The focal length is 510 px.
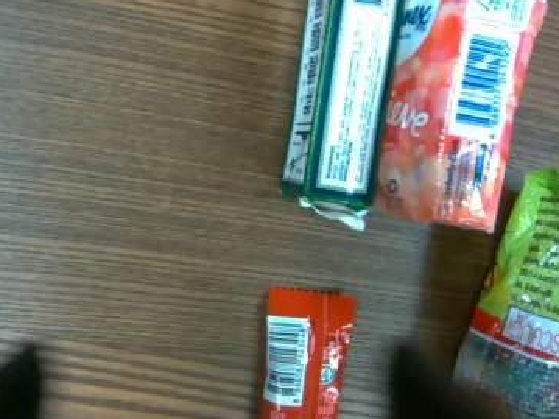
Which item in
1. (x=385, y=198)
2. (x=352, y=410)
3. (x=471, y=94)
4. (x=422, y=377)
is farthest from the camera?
(x=352, y=410)

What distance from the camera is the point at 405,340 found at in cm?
21.5

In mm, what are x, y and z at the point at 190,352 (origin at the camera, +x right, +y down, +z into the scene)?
(-34, 54, 191)

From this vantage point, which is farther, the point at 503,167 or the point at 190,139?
the point at 190,139

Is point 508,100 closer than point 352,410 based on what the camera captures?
Yes

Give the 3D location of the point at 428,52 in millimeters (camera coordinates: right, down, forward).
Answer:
(44, -47, 154)

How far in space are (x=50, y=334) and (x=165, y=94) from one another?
0.10 m

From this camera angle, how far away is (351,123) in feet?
0.52

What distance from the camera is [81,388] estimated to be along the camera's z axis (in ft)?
0.59

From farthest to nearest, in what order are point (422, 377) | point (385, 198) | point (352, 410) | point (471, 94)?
point (352, 410) > point (385, 198) > point (471, 94) > point (422, 377)

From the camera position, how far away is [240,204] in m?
0.19

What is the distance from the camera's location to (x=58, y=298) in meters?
0.17

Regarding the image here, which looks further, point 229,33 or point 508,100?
point 229,33

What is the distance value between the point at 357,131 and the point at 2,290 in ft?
0.43

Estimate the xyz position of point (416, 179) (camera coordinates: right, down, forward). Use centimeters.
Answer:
(4.0, -0.9, 15.6)

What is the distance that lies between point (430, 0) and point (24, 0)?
0.13 metres

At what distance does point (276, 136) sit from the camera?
18.8 cm

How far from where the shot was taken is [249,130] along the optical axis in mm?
185

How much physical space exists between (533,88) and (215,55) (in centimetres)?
13.1

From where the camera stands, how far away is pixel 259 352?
0.20 meters

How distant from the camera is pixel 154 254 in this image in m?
0.18

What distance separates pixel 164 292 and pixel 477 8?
13.7 cm

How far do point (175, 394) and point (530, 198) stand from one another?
14.8 cm
